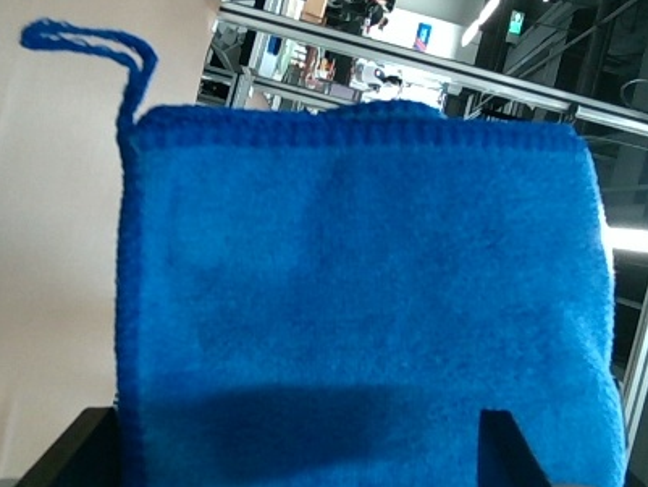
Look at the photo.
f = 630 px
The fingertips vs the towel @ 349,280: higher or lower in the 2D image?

In the 2D image, the fingertips appear lower than the towel @ 349,280.

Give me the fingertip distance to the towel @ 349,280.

0.049 metres, roughly.

